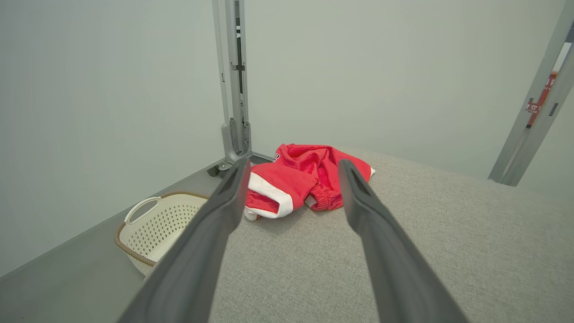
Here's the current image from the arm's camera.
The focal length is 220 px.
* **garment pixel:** (304, 179)
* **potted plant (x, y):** potted plant not visible
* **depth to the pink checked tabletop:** not in view
